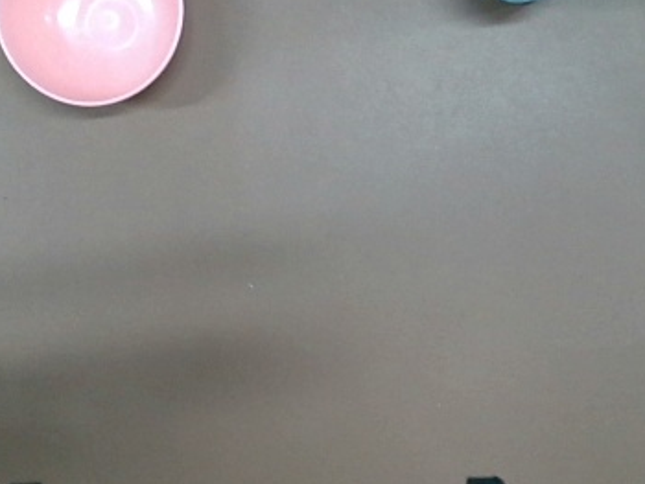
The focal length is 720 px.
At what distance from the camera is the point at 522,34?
21.12 inches

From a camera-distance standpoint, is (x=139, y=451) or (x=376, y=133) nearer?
(x=376, y=133)

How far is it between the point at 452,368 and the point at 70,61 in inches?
14.82

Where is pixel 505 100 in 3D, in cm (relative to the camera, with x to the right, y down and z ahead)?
(13.9, -10.8, 54.3)

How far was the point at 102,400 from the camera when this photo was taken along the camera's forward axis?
22.83 inches

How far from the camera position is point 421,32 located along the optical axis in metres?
0.538

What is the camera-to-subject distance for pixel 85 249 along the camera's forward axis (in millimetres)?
564

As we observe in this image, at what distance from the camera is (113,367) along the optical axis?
576 millimetres

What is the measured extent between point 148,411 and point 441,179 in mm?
300

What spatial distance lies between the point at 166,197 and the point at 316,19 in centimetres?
18.0

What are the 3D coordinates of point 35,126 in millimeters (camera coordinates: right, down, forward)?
(-225, -92, 552)

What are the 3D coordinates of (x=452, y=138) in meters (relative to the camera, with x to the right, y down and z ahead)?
(0.099, -0.079, 0.547)

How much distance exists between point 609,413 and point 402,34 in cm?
34.0

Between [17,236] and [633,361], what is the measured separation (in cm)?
49.8

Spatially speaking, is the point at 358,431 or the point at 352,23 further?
the point at 358,431

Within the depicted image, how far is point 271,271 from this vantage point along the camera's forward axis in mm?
563

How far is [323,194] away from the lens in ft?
1.819

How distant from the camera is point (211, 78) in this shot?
54.5cm

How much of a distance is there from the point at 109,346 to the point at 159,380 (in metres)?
0.048

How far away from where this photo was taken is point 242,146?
55.1cm
